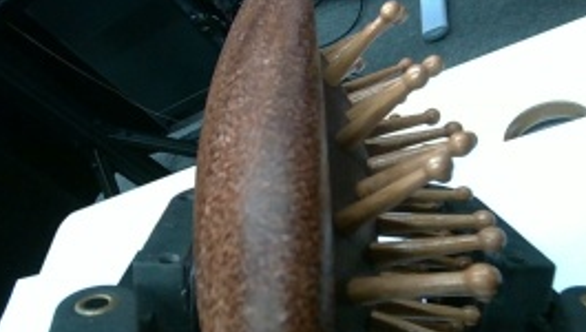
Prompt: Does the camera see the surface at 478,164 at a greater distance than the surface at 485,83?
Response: No

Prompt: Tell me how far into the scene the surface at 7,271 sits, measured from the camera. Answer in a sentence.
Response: From the viewpoint of this photo, the surface at 7,271 is 1.31 m away.

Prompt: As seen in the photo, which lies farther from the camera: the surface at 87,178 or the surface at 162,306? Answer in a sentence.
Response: As for the surface at 87,178 and the surface at 162,306, the farther away is the surface at 87,178.

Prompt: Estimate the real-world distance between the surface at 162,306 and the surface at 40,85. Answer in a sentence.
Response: The estimated distance from the surface at 40,85 to the surface at 162,306 is 1.48 m.

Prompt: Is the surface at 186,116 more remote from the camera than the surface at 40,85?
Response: Yes

